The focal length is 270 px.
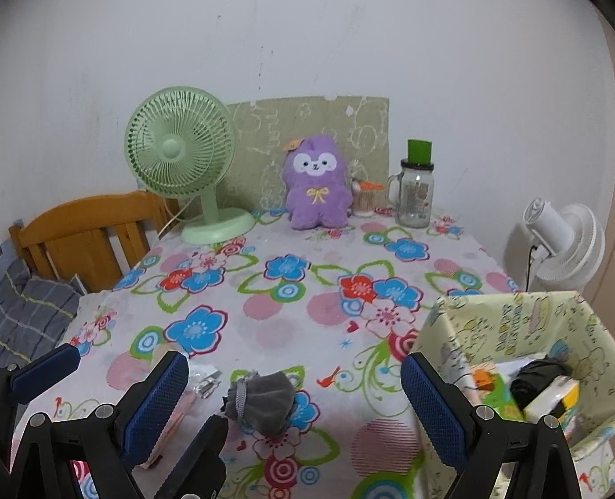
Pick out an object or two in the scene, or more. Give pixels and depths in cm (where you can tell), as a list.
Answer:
- purple plush toy [317, 184]: 54.4 cm
- flowered table [296, 312]: 33.4 cm
- green fan [180, 154]: 40.9 cm
- yellow fabric bin [560, 312]
- grey drawstring pouch [263, 401]: 18.7 cm

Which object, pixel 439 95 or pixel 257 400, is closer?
pixel 257 400

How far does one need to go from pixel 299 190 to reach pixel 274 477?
500 millimetres

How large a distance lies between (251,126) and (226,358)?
0.539 meters

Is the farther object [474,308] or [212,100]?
[212,100]

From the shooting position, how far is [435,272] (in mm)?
401

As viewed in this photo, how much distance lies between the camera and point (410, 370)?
3.99 inches

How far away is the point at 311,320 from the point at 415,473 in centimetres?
21.2

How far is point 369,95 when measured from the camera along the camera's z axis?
564mm

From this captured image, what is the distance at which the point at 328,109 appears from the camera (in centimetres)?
58.4

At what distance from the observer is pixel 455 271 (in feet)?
1.313

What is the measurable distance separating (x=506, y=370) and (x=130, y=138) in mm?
656

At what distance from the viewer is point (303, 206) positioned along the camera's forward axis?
21.61 inches

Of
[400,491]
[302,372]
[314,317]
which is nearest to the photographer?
[400,491]

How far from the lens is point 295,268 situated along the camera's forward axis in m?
0.431

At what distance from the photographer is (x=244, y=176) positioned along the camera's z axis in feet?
2.166

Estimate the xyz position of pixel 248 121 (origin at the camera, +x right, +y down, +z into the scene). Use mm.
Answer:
(-138, -316, 598)

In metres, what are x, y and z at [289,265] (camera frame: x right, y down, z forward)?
(-0.030, 0.026, 0.440)
